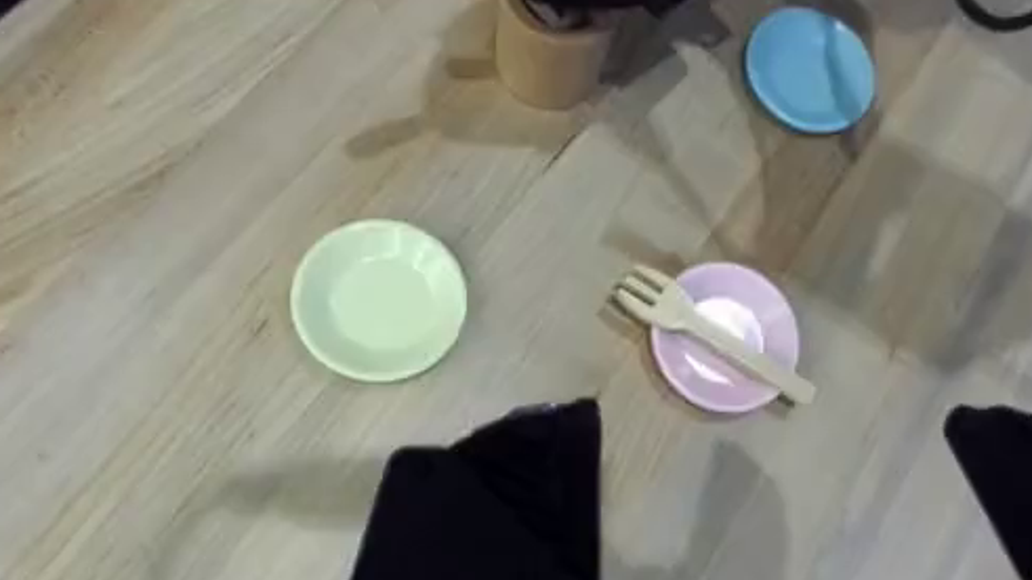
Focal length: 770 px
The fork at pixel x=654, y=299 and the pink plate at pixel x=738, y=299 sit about 2.0 inches from each other.
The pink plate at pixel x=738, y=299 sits 15.8 inches from the camera.
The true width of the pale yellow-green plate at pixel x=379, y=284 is 3.1 inches.
